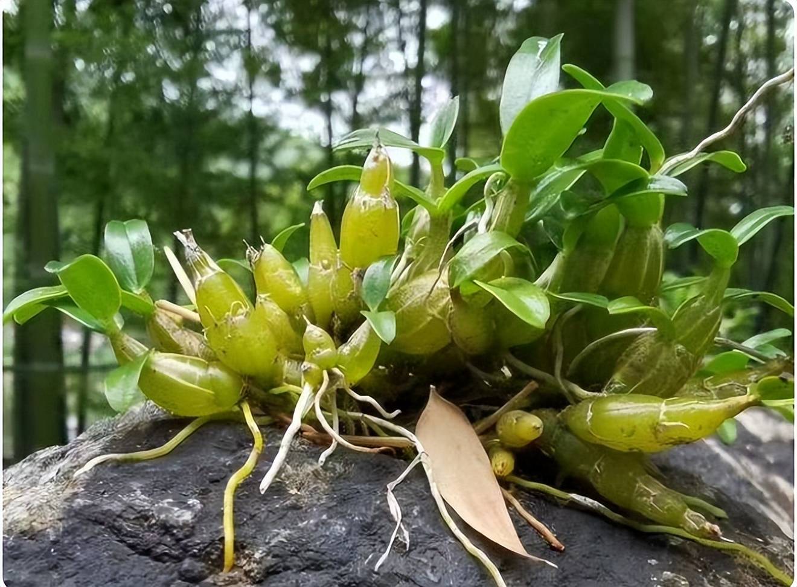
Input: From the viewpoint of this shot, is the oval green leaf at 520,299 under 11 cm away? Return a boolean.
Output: false
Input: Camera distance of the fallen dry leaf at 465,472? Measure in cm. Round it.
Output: 28 cm.
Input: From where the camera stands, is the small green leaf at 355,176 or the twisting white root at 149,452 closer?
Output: It looks like the twisting white root is nearer.
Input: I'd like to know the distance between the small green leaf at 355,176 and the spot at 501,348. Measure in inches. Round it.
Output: Estimated: 3 in.
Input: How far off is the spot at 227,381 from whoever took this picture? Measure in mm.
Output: Its depth is about 292 mm.
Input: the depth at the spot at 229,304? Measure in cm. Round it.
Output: Its depth is about 29 cm.
